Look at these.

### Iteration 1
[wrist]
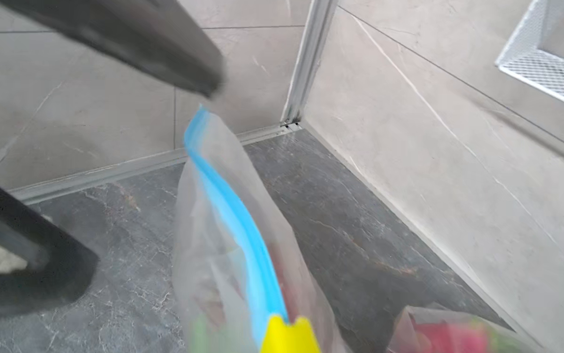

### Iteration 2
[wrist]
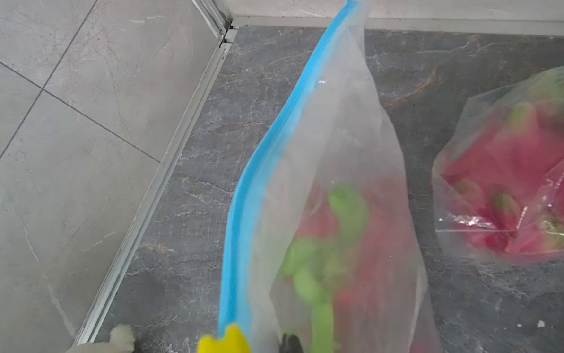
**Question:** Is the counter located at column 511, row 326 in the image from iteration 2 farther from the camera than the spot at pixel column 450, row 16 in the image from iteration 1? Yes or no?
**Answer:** No

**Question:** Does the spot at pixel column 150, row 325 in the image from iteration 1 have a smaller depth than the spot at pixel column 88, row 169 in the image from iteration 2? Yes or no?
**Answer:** Yes

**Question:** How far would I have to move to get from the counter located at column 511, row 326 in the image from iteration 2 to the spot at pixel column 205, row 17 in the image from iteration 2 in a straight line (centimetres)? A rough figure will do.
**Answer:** 61 centimeters

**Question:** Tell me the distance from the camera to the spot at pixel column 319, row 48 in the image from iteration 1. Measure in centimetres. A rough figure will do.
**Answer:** 64 centimeters

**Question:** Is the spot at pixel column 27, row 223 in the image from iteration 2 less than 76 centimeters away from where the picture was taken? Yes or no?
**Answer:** Yes

